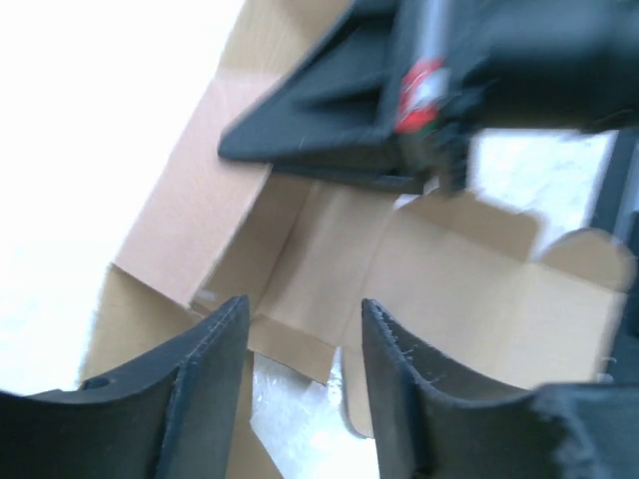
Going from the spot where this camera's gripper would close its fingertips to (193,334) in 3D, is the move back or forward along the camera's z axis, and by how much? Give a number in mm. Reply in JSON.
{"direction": "back", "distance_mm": 44}

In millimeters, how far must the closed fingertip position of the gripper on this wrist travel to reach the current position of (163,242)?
64

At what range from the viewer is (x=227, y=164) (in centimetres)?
16.6

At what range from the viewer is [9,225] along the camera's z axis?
0.25m

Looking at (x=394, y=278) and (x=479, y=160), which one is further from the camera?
(x=479, y=160)

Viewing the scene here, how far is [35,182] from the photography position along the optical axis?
270 millimetres

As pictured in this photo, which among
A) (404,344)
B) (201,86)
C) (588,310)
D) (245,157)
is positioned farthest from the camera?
(201,86)

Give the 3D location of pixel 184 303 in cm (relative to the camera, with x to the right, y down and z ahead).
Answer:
(-5.3, 2.3, 14.4)

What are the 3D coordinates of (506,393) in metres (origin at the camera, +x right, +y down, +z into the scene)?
(0.029, 0.024, 0.061)

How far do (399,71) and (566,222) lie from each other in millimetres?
286

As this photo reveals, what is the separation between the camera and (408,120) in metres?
0.11

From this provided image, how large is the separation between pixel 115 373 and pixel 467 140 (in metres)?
0.12

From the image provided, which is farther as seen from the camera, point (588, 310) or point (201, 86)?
point (201, 86)

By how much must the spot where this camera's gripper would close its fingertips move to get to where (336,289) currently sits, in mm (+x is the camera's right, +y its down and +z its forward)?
(16, 8, 123)

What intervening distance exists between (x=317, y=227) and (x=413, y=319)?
0.10m

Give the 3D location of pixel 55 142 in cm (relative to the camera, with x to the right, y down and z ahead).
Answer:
(-20.2, -7.5, 28.7)

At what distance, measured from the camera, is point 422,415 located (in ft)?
0.20

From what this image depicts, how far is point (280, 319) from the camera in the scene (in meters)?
0.26

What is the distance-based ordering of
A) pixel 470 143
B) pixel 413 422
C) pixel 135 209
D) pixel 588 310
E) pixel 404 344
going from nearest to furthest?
pixel 413 422 < pixel 404 344 < pixel 470 143 < pixel 135 209 < pixel 588 310

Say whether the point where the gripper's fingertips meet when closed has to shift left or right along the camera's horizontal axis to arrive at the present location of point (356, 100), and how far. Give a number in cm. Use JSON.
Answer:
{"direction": "right", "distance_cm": 2.0}

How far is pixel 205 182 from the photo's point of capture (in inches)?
6.50

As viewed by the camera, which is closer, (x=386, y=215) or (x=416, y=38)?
(x=416, y=38)

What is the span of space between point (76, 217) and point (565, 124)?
0.29 metres

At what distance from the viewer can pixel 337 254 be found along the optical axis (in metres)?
0.28

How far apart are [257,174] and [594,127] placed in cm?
12.2

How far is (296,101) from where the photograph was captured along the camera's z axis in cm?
15.6

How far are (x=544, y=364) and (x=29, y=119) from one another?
42.0 cm
